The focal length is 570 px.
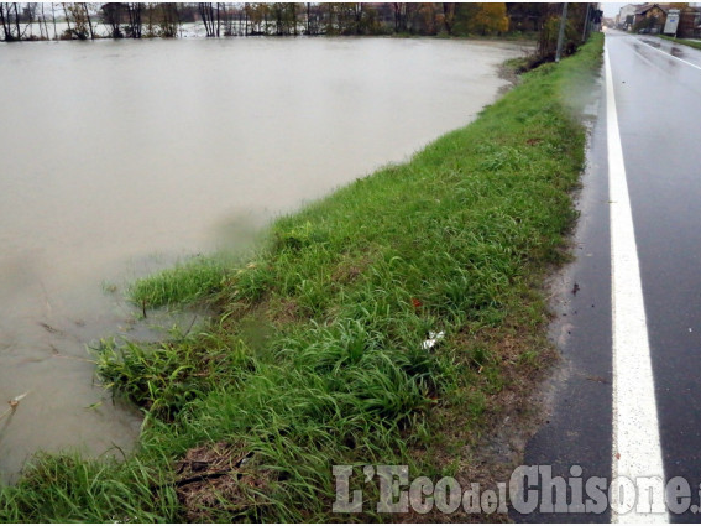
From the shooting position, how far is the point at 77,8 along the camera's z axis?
34190mm

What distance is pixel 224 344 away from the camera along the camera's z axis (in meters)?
3.65

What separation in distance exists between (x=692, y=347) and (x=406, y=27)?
47453mm

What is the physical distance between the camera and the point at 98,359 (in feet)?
12.5

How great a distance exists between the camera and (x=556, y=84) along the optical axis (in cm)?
1294

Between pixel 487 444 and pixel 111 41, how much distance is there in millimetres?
37206

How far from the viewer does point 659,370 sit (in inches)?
112

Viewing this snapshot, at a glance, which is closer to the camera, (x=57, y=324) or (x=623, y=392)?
(x=623, y=392)

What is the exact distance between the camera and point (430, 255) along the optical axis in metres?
3.97

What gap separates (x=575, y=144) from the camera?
7234 mm

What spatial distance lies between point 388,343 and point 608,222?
9.14 ft

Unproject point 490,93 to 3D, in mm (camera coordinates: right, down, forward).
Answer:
(4006, -4854, 16344)

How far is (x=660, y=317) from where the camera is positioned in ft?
11.0

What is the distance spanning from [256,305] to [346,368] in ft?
4.92

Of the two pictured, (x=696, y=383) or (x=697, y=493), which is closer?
(x=697, y=493)

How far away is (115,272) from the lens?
517cm

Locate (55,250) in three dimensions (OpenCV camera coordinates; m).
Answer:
(-2.96, -0.12, 5.72)

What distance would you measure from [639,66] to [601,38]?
2488 centimetres

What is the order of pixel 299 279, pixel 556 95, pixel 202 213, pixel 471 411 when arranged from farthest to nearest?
pixel 556 95 → pixel 202 213 → pixel 299 279 → pixel 471 411

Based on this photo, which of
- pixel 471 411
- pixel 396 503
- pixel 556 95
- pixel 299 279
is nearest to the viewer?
pixel 396 503

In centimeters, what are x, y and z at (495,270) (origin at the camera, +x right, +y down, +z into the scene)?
(95, 5, 375)

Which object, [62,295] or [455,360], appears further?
[62,295]

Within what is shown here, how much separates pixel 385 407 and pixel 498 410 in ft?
1.67
